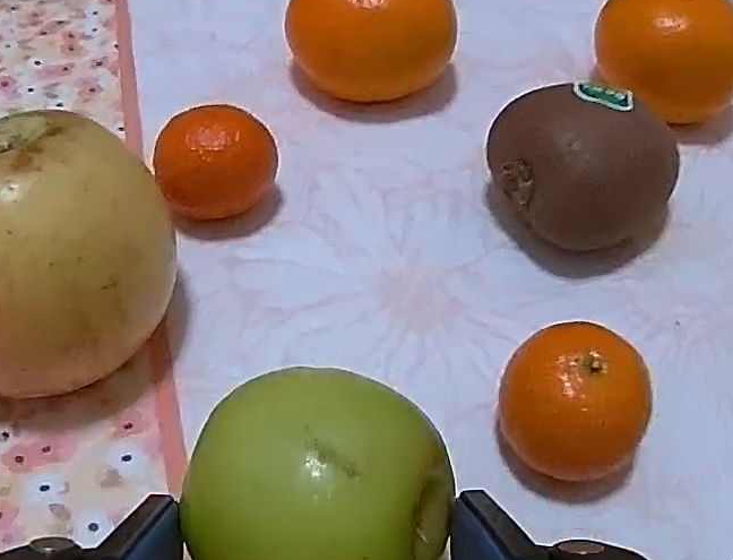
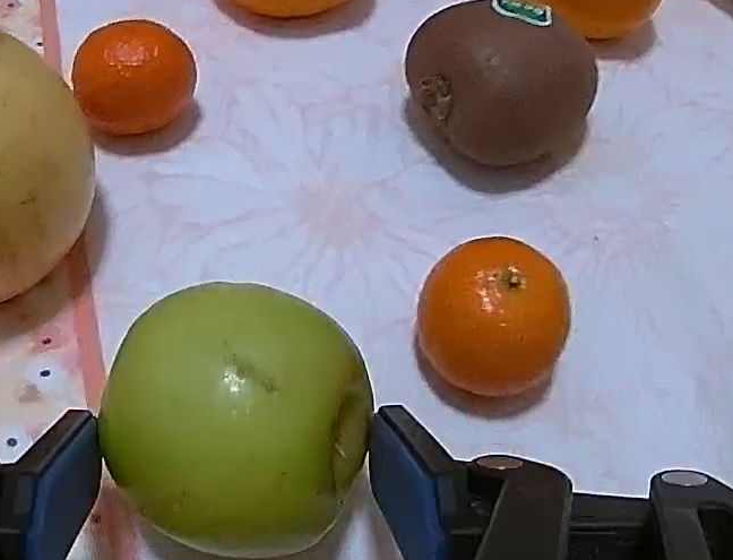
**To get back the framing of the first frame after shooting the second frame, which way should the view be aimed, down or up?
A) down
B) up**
B

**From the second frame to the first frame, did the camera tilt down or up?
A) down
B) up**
B

